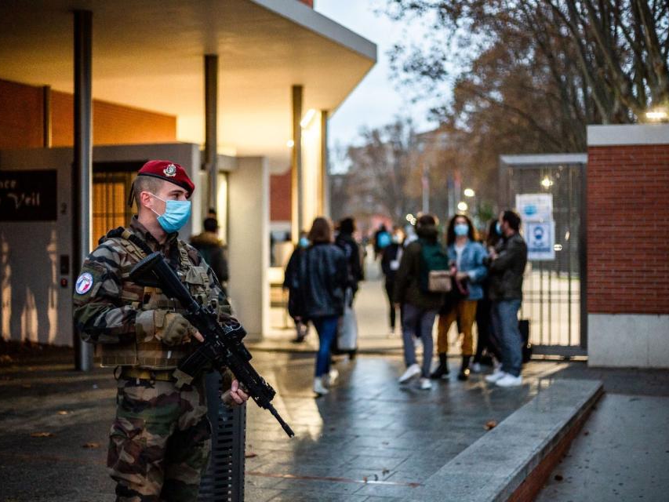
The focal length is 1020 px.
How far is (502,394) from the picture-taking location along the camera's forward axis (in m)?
11.0

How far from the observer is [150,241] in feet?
14.2

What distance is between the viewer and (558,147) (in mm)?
31441

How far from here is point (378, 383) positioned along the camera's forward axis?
11.9 meters

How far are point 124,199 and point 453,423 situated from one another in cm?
718

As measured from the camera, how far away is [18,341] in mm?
14870

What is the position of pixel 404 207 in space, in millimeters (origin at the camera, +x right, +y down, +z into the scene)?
(5196, -3240, 75889)

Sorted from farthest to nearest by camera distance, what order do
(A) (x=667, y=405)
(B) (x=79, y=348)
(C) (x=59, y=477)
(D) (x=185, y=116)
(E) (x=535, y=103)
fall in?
(E) (x=535, y=103), (D) (x=185, y=116), (B) (x=79, y=348), (A) (x=667, y=405), (C) (x=59, y=477)

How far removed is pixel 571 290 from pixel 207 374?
10537 millimetres

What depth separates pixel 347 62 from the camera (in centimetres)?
1598

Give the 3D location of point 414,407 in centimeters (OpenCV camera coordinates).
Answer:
(80, 156, 1019)

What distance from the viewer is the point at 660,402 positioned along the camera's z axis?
1059 cm

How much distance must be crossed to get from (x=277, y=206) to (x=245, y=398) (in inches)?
2313

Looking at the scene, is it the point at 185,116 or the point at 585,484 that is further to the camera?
the point at 185,116

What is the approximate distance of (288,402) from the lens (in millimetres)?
10491

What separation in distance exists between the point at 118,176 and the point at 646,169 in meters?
7.27

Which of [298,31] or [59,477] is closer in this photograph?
[59,477]

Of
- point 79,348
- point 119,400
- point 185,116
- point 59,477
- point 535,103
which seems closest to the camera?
point 119,400

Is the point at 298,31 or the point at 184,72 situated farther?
the point at 184,72

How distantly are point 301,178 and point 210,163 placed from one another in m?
2.70

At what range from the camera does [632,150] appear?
13495 mm

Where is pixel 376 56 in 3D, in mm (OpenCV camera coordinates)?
(664, -3058, 15994)

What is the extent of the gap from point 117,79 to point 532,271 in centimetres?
772
